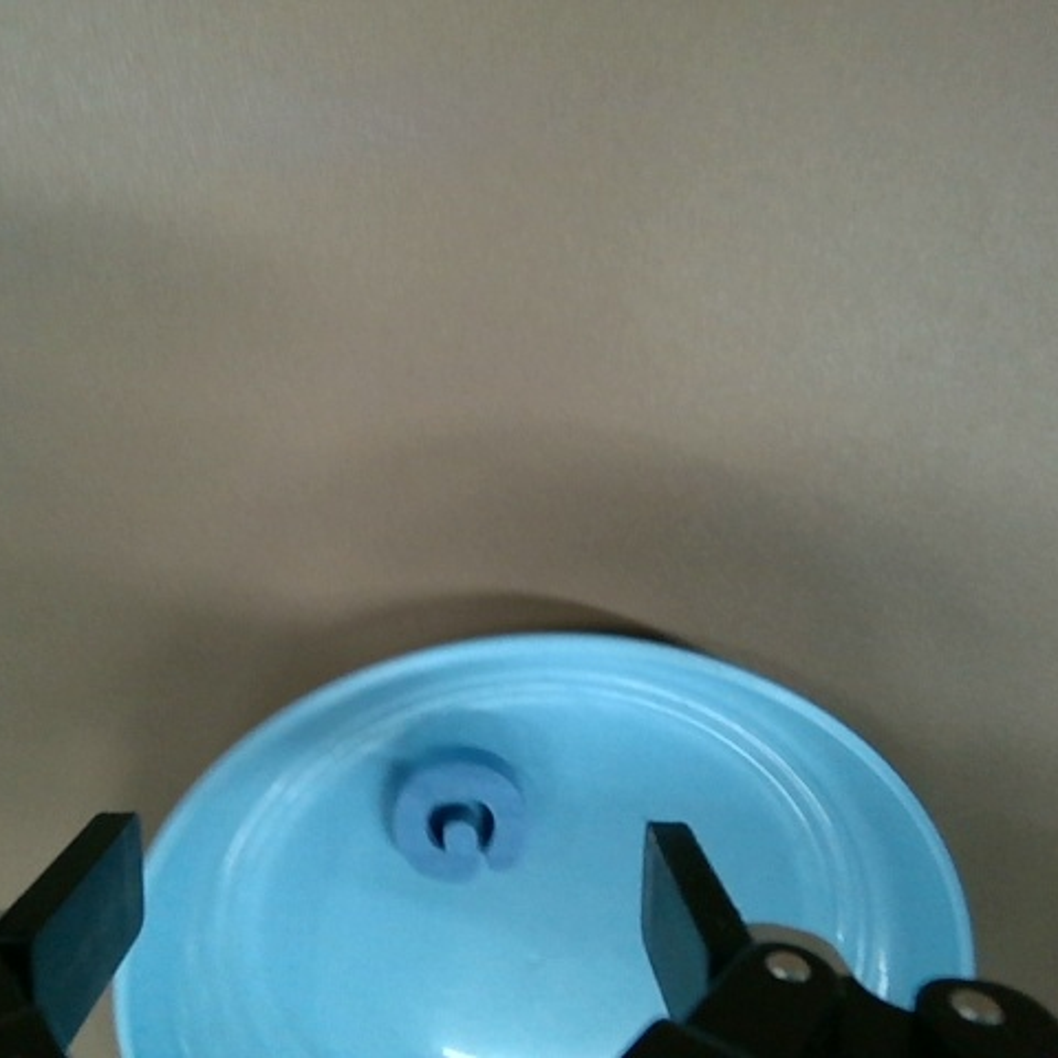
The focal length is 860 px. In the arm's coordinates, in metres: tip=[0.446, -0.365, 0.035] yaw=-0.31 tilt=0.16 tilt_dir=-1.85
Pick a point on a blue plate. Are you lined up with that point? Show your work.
Blue plate: pixel (300, 937)
Going straight down, the gripper lands at: (402, 769)
Error right in the picture: about -0.027 m
Error up in the picture: about -0.050 m
Picture right, in the arm's axes = (cos(yaw), sin(yaw)) = (cos(-0.31), sin(-0.31)) = (0.952, -0.305)
Picture up, in the arm's axes = (-sin(yaw), cos(yaw)) = (0.305, 0.952)
Move = error right * picture right + error up * picture up = -0.027 * (0.952, -0.305) + (-0.050) * (0.305, 0.952) = (-0.041, -0.039) m
Target = tip + move = (0.446, -0.365) + (-0.041, -0.039) = (0.405, -0.404) m
Length of the move = sqrt((-0.041)^2 + (-0.039)^2) = 0.057 m
Lined up (within 0.02 m)? 0.057 >= 0.02, so no
